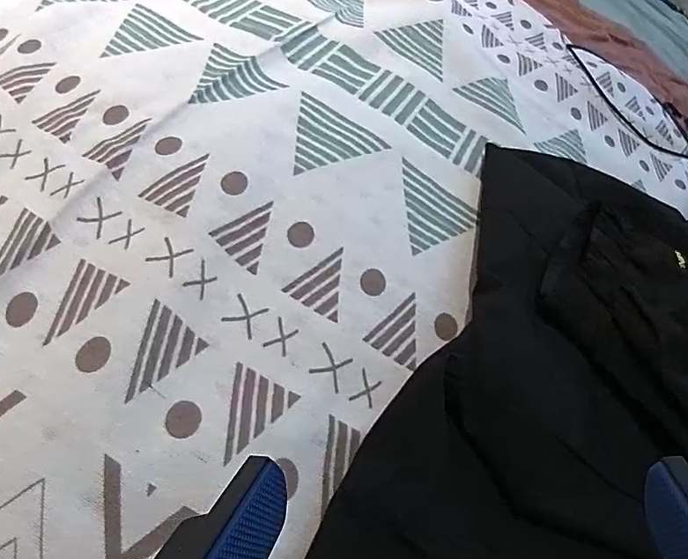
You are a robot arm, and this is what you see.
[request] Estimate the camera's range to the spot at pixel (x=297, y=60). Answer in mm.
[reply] 352
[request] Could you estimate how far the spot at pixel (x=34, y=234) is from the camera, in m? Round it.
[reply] 0.22
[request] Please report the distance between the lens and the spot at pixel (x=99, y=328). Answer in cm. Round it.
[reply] 20
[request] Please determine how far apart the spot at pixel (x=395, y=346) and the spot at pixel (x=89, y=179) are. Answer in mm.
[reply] 171
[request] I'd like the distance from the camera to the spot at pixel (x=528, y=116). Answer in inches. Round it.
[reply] 17
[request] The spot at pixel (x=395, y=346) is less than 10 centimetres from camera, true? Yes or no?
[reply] no
